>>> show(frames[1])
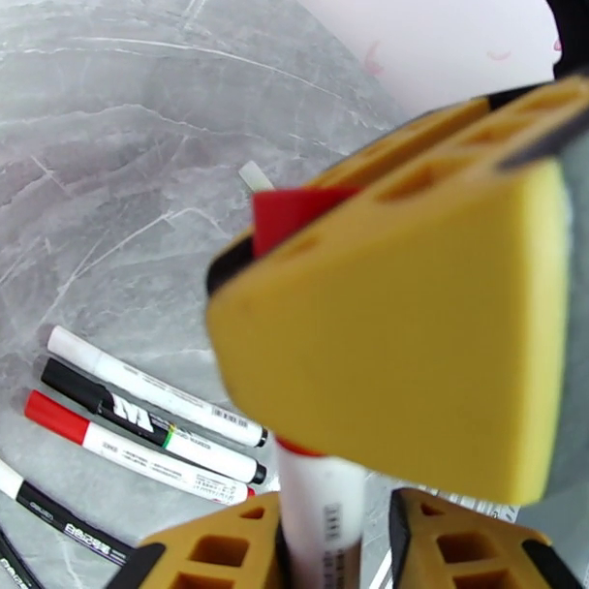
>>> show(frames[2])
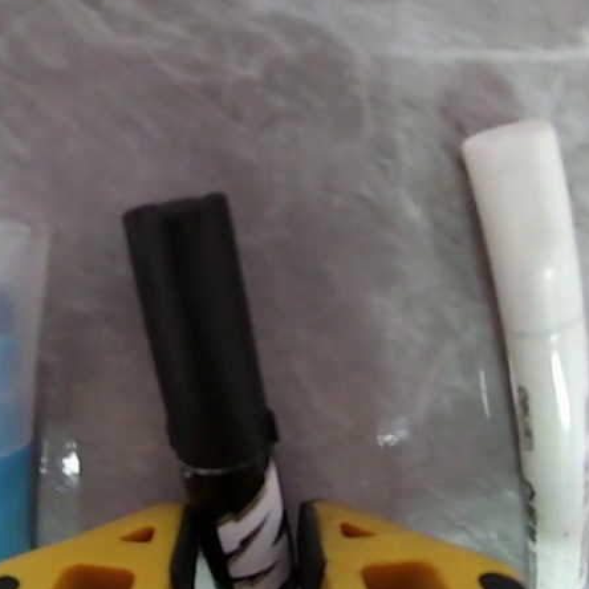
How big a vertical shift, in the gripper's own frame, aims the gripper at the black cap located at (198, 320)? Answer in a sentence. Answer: In the gripper frame, the vertical correction needed to align with the black cap located at (198, 320) is 0.044m up.
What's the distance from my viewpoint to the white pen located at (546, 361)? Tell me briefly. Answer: The white pen located at (546, 361) sits 0.079m from the camera.
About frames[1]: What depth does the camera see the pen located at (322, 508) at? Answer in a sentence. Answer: Looking through the camera, the pen located at (322, 508) is about 0.066m away.
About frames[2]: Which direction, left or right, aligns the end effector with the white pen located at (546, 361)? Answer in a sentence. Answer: The white pen located at (546, 361) lies to the gripper's right.
